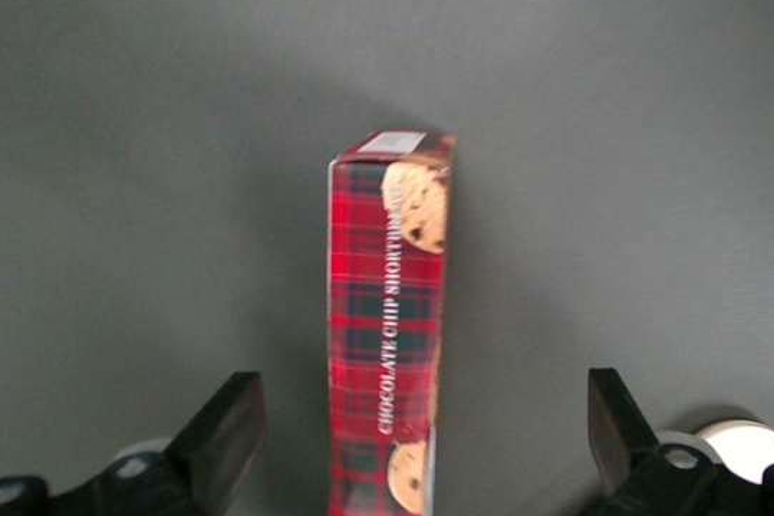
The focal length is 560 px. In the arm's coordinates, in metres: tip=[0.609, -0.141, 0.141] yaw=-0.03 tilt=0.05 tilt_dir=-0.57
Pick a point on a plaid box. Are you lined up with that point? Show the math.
Plaid box: at (388, 328)
Where the gripper would land: (423, 318)
Offset right in the picture ≈ -0.012 m
Offset up in the picture ≈ -0.002 m
Picture right, in the arm's axes = (cos(yaw), sin(yaw)) = (cos(-0.03), sin(-0.03)) = (1.000, -0.030)
Picture up, in the arm's axes = (-sin(yaw), cos(yaw)) = (0.030, 1.000)
Move = offset right × picture right + offset up × picture up = -0.012 × (1.000, -0.030) + (-0.002) × (0.030, 1.000) = (-0.012, -0.002) m
Target = tip + move = (0.609, -0.141) + (-0.012, -0.002) = (0.597, -0.143) m
Length of the move = √((-0.012)² + (-0.002)²) = 0.012 m
Lined up (within 0.02 m)? 0.012 < 0.02, so yes
